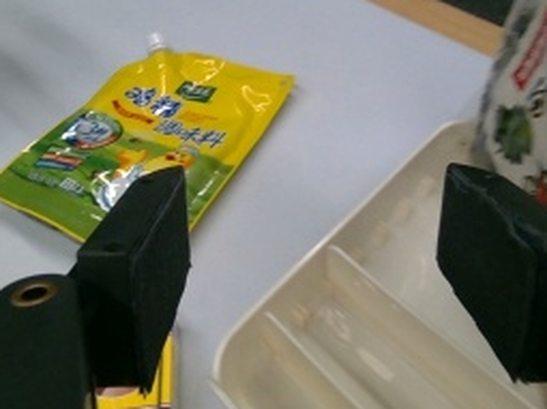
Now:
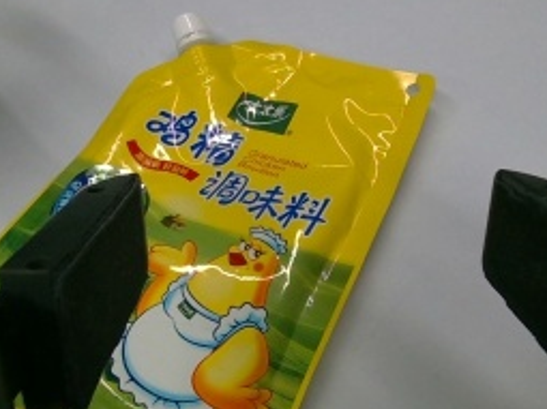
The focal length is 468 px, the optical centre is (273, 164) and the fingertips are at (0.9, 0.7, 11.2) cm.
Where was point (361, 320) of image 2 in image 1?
[235, 194]
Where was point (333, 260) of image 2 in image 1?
[223, 163]
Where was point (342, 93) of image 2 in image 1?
[243, 83]
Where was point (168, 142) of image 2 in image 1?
[137, 103]
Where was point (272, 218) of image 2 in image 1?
[192, 141]
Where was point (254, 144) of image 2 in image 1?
[188, 107]
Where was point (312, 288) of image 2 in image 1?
[210, 176]
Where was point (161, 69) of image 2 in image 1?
[137, 63]
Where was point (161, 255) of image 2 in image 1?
[128, 154]
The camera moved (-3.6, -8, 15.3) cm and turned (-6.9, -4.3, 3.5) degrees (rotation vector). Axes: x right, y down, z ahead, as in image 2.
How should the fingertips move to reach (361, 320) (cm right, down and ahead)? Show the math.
In image 1: (235, 194)
Lens distortion: small
Without the rotation = (235, 194) rotated by (6.9, 4.3, -3.5) degrees = (270, 139)
Parallax in y = 139 − 320 = -181 px
Pixels from centre = 139 − 164 = -25 px
Depth = (focal length × move down − pixels from centre × move ahead) ÷ parallax = (468 × (-8) − (-25) × 15.3) ÷ (-181) = (-3744 − (-382.5)) ÷ (-181) = -3361.5 ÷ (-181) = 18.6 cm
Right of the camera = (x − centre x) × depth ÷ focal length = (361 − 273) × 18.6 ÷ 468 = 3.5 cm
Down from the camera = (y − centre y) × depth ÷ focal length = (320 − 164) × 18.6 ÷ 468 = 6.2 cm
Offset = (right, down, depth) − fingertips = (3.5, 6.2, 18.6) − (0.9, 0.7, 11.2) = (2.6, 5.5, 7.4) cm
Would the fingertips close on that exact spot? no
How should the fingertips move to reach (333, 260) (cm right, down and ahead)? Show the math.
In image 1: (223, 163)
Lens distortion: small
Without the rotation = (223, 163) rotated by (6.9, 4.3, -3.5) degrees = (256, 109)
Parallax in y = 109 − 260 = -151 px
Pixels from centre = 109 − 164 = -55 px
Depth = (focal length × move down − pixels from centre × move ahead) ÷ parallax = (468 × (-8) − (-55) × 15.3) ÷ (-151) = (-3744 − (-841.5)) ÷ (-151) = -2902.5 ÷ (-151) = 19.2 cm
Right of the camera = (x − centre x) × depth ÷ focal length = (333 − 273) × 19.2 ÷ 468 = 2.5 cm
Down from the camera = (y − centre y) × depth ÷ focal length = (260 − 164) × 19.2 ÷ 468 = 3.9 cm
Offset = (right, down, depth) − fingertips = (2.5, 3.9, 19.2) − (0.9, 0.7, 11.2) = (1.6, 3.2, 8.0) cm
Would the fingertips close on that exact spot? no
